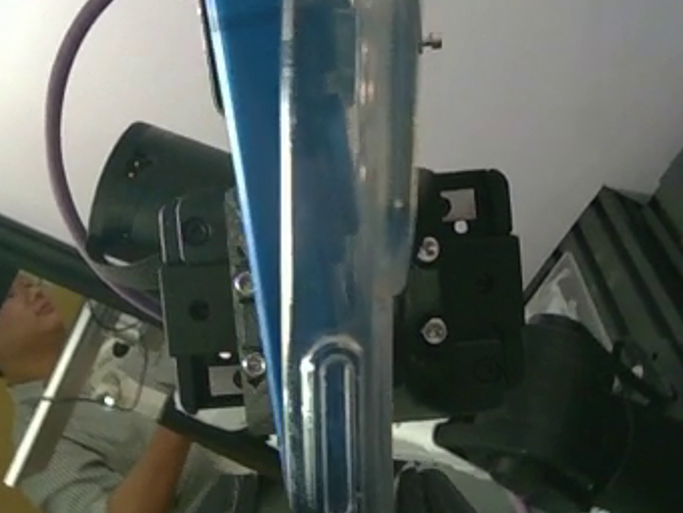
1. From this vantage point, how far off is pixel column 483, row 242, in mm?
224
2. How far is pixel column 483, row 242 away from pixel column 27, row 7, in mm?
539
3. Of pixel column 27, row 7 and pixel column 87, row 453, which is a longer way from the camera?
pixel column 87, row 453
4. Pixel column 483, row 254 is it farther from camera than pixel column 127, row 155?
No.
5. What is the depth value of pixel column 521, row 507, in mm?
606
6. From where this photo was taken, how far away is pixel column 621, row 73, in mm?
648
